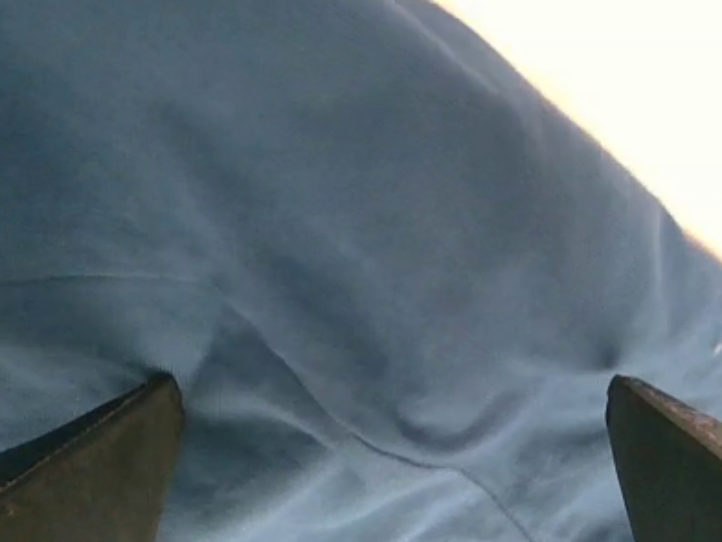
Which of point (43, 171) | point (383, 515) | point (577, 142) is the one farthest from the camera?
point (383, 515)

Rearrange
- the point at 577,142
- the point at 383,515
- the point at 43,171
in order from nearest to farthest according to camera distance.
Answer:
1. the point at 43,171
2. the point at 577,142
3. the point at 383,515

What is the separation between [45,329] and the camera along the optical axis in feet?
0.456

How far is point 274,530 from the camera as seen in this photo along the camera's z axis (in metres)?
0.180

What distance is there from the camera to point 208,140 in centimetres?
13.3

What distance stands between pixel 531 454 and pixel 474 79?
4.58 inches

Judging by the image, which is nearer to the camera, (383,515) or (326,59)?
(326,59)

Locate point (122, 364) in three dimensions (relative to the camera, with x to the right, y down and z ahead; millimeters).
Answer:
(-49, 19, 148)

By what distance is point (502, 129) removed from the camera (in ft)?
0.482

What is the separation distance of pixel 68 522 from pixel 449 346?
0.094 metres

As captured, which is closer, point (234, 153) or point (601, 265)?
point (234, 153)

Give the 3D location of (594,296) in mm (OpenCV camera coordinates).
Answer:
(58, 7, 179)

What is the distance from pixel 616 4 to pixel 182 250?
93mm

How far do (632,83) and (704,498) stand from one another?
8.1cm

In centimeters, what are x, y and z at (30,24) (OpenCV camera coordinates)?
(-5.2, -3.8, 11.7)

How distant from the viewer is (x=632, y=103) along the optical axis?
0.144 m

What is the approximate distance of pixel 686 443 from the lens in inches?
4.17

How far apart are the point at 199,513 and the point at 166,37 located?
0.338ft

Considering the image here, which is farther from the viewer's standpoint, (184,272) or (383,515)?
(383,515)

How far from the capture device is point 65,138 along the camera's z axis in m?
0.127

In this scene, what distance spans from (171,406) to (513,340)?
83 millimetres

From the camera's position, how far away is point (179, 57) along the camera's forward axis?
0.124 meters

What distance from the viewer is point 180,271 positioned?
0.474 ft
